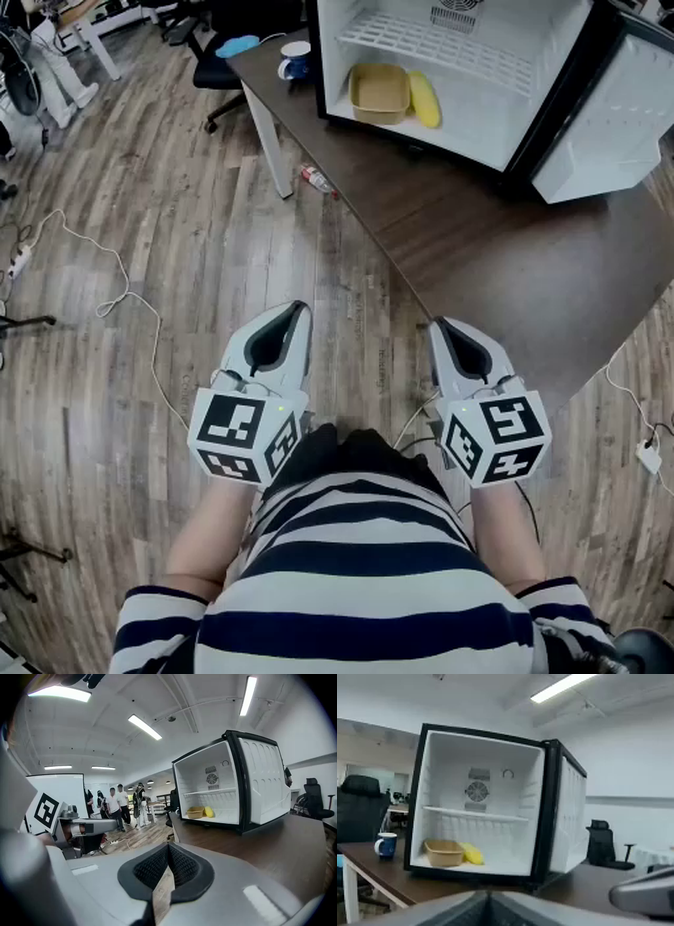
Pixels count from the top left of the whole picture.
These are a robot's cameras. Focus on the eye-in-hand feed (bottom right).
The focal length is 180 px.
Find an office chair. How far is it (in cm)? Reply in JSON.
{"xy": [356, 828], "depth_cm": 135.7}
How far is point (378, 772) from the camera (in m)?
4.207
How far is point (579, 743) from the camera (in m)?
3.677
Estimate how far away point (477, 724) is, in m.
3.659
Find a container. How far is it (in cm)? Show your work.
Pixel: (445, 853)
Edges: (424, 852), (464, 852)
Size in the image = 464 − 424 = 40 px
Physical size ≈ 12.1 cm
Depth = focal length × physical size / size in the image = 180 × 12.1 / 40 = 54.5 cm
